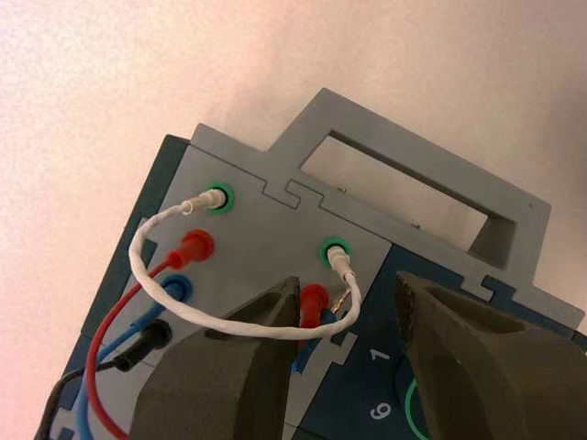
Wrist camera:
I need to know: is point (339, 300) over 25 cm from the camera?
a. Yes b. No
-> b.
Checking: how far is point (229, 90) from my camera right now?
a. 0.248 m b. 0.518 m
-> a.
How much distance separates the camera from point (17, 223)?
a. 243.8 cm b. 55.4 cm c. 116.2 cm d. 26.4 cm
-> d.
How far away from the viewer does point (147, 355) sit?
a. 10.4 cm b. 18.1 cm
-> b.
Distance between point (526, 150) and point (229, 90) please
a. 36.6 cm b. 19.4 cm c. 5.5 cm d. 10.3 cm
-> b.
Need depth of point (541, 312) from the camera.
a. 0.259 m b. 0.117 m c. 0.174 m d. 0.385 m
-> c.
